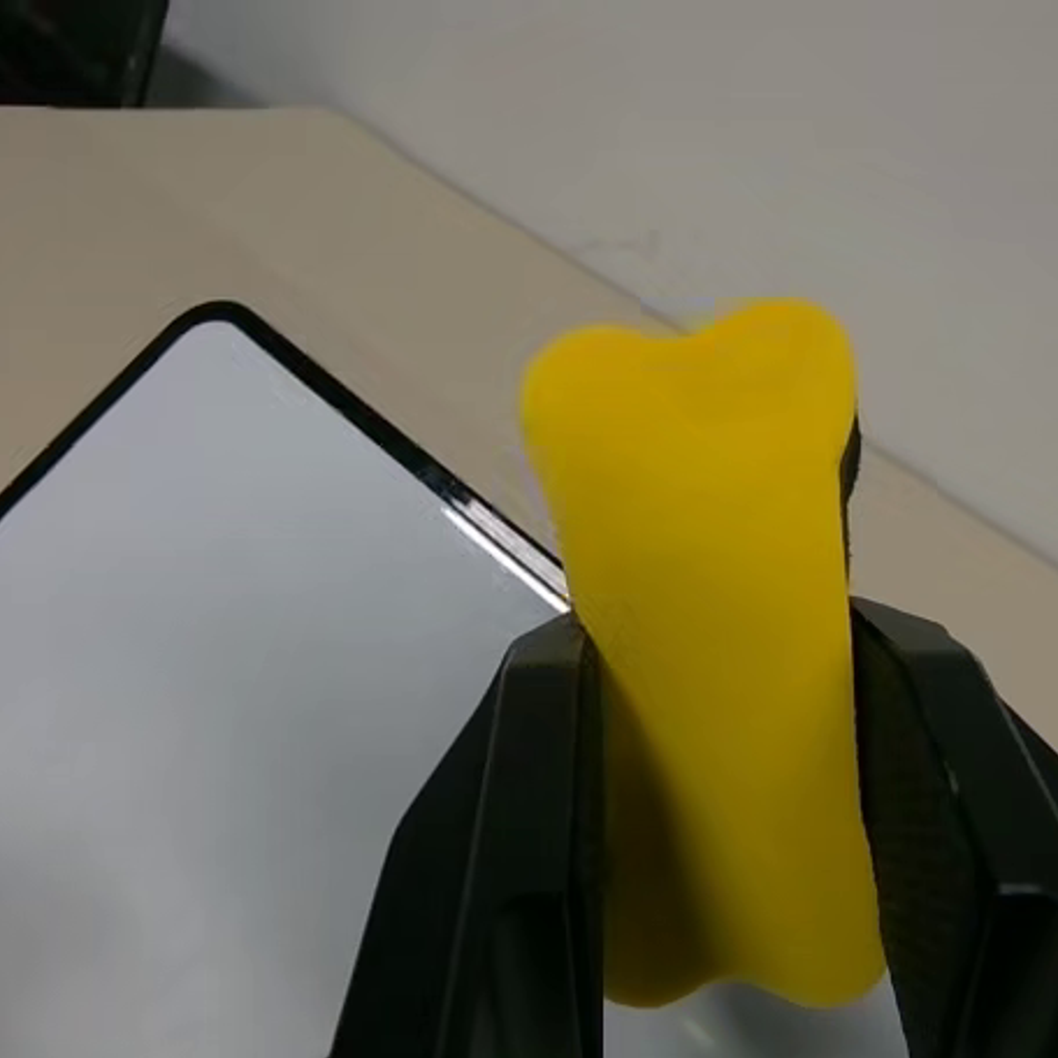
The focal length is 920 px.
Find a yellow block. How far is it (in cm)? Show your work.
Pixel: (713, 674)
Endpoints: (685, 334), (717, 981)
Apparent size = sqrt((717 - 685)**2 + (981 - 334)**2) = 648 px
Real size ~ 6.6 cm
Distance = focal length * real size / apparent size = 920 * 6.6 / 648 = 9.4 cm
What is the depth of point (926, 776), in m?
0.071
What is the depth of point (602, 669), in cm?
8.8
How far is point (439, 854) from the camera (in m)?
0.064
